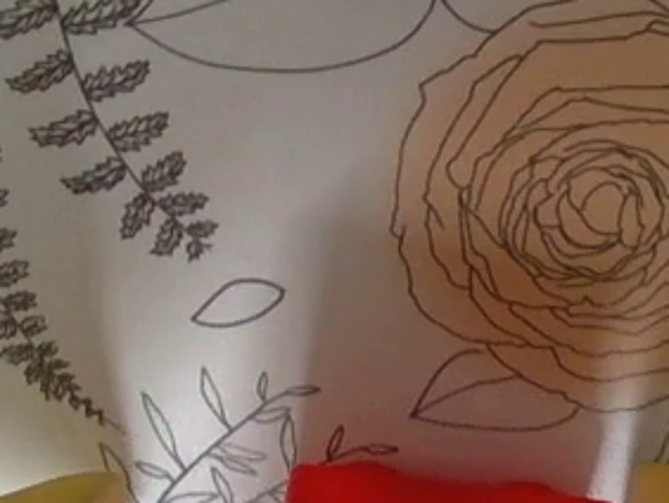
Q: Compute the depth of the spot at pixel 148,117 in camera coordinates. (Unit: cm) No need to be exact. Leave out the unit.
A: 8
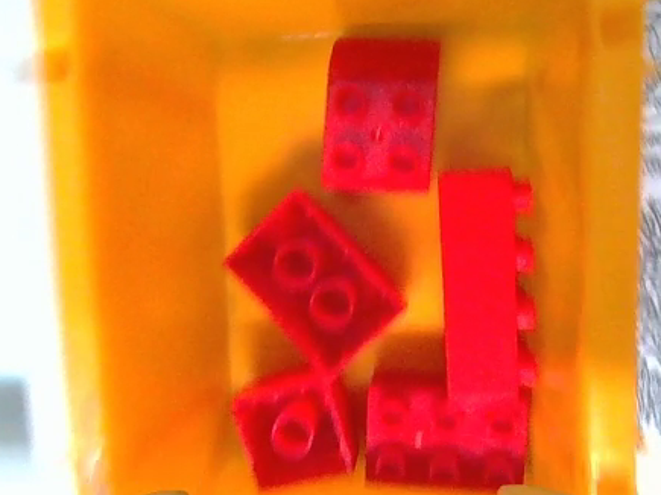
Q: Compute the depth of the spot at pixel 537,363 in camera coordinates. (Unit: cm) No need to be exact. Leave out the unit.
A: 16
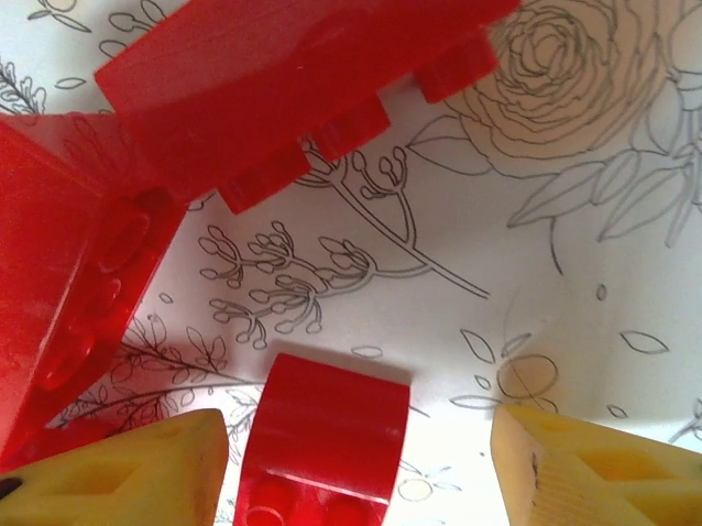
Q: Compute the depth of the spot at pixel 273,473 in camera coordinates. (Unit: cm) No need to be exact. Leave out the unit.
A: 9
